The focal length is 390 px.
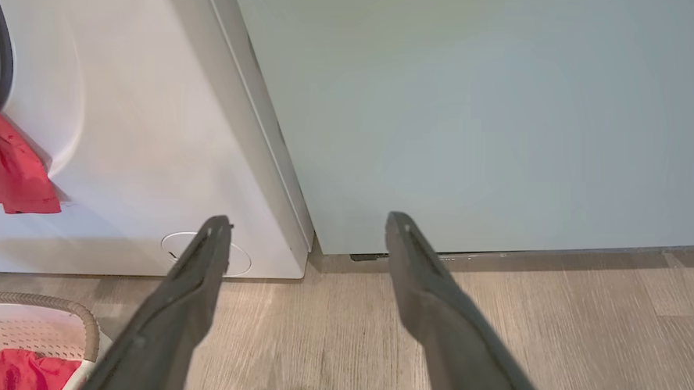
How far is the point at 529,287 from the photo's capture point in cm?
49.3

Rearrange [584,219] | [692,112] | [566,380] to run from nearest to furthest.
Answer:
[692,112]
[584,219]
[566,380]

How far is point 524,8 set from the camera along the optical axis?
22.0 centimetres

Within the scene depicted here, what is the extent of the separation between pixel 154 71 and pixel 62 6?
0.069 m

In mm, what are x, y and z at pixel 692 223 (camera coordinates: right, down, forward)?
(320, 25, 381)

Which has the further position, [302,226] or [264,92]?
[302,226]

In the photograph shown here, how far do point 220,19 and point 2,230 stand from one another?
18.43 inches

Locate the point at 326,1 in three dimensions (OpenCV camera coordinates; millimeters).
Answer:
(-12, -114, 216)

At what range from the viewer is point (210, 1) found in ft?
0.750

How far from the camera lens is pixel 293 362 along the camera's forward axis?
0.460 metres

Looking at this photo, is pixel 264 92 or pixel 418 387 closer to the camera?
pixel 264 92

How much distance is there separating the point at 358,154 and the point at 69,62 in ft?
0.782

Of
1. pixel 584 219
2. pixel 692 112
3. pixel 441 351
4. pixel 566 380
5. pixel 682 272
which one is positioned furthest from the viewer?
pixel 682 272

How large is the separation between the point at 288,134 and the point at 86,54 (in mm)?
157

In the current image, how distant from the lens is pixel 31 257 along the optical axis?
20.41 inches

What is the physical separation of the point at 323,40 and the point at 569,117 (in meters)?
0.185

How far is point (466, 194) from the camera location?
35.5 cm

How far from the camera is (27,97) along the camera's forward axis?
11.69 inches

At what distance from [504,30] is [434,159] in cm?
11.5

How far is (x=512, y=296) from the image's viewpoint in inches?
19.17

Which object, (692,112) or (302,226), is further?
(302,226)

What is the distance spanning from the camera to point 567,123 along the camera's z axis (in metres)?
0.287

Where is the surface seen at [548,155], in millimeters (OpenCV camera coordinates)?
(157, -32, 313)
